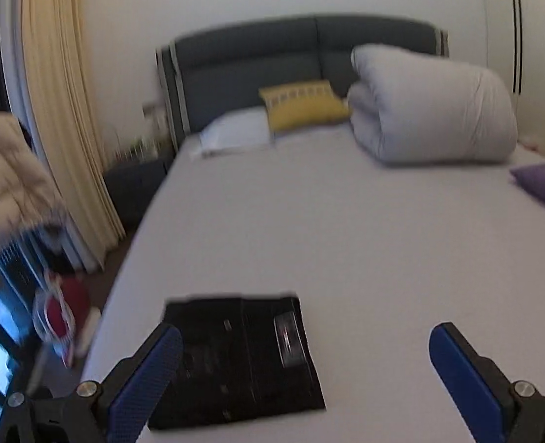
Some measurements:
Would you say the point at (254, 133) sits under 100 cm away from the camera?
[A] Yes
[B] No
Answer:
[B]
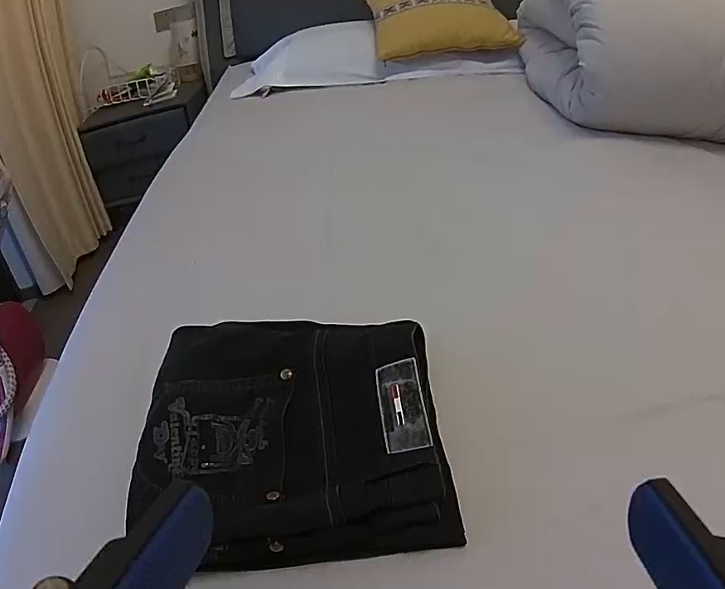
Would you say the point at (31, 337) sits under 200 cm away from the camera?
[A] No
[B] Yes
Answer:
[B]
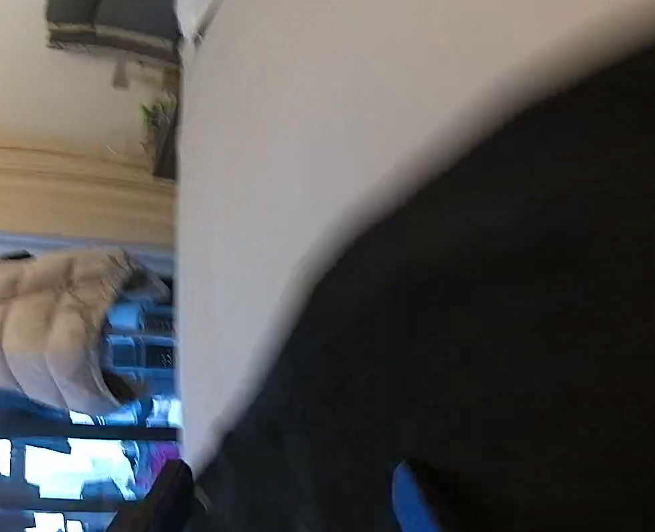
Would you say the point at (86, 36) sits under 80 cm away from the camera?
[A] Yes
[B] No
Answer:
[B]
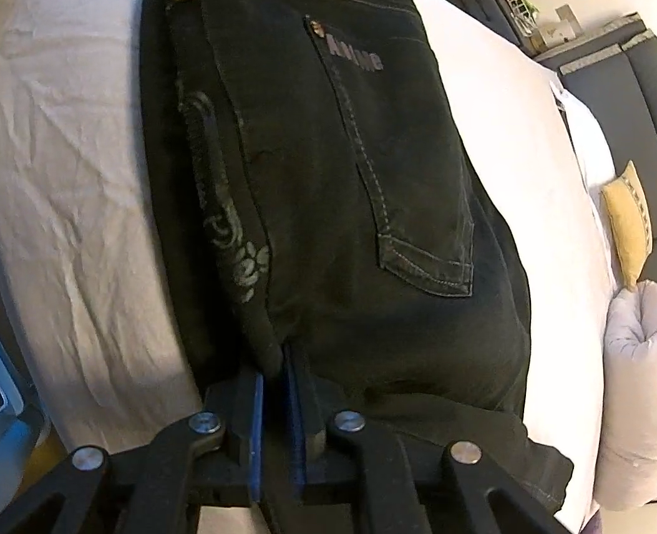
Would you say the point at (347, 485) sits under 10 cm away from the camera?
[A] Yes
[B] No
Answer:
[A]
